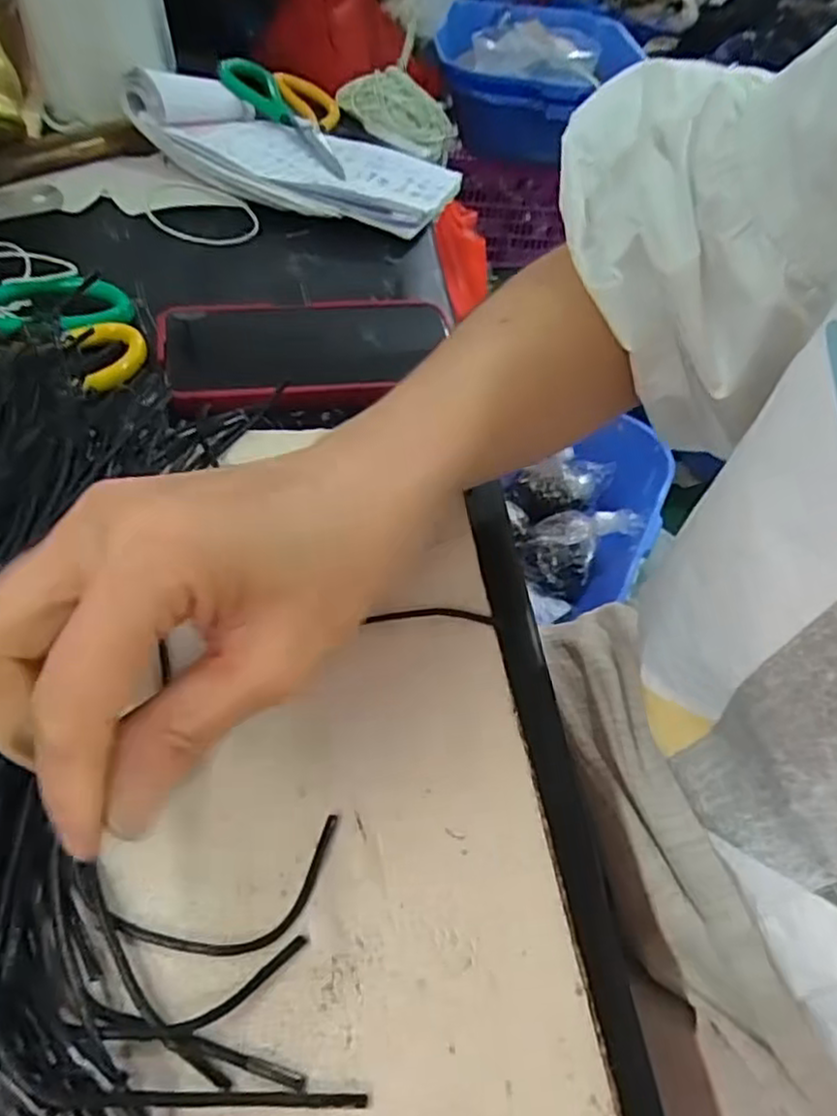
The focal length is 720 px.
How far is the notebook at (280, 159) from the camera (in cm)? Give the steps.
Edges: (122, 99), (438, 217)
Physical span ≈ 24.6 cm
Span in the image = √((438 − 122)² + (217 − 99)²) = 337 px
Distance = focal length × physical span ÷ span in the image = 720 × 24.6 ÷ 337 = 52.6 cm
